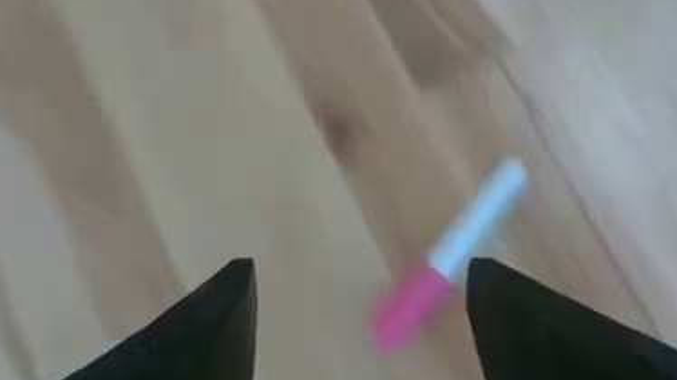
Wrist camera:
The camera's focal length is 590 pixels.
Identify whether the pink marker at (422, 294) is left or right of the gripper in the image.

Right.

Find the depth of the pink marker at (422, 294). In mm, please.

232 millimeters.

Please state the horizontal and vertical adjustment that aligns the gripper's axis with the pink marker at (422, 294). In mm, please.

Right: 35 millimeters / down: 69 millimeters.

